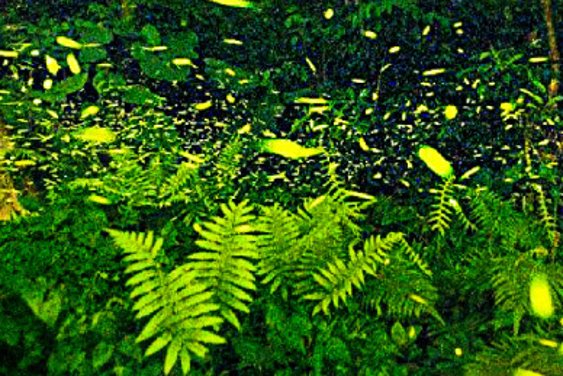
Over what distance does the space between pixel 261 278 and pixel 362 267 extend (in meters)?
0.44

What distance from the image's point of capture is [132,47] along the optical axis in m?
2.62

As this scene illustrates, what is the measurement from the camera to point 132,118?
8.70ft

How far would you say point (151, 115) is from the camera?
2646 mm

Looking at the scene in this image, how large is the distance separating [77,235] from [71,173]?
48 centimetres

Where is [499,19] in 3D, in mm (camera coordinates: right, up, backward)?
(1072, 823, -2374)

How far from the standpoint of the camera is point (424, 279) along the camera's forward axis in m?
2.10

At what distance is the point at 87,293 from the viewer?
2096 mm

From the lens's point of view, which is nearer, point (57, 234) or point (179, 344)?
point (179, 344)

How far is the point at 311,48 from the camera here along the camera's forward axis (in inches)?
101

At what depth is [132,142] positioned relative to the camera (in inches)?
104

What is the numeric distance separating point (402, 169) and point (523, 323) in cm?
90

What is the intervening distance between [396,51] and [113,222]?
1.56 m

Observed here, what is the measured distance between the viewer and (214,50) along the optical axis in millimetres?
2623

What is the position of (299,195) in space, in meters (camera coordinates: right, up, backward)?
(0.10, -0.03, -2.63)

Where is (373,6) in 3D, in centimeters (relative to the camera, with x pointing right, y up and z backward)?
(46, 90, -247)

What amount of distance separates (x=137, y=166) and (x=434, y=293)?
4.87 feet

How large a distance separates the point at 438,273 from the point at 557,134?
89 cm

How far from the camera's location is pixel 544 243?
227 cm

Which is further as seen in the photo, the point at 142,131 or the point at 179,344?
the point at 142,131

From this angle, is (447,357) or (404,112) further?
(404,112)
